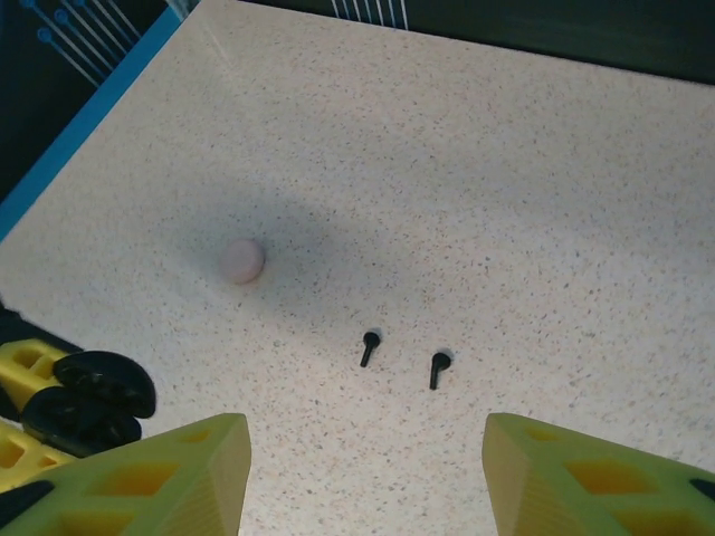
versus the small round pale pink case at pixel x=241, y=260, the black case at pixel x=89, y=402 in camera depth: closer
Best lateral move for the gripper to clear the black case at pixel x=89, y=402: right.
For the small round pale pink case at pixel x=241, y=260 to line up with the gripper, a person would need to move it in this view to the right.
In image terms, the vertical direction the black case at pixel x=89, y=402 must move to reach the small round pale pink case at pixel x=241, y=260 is up.
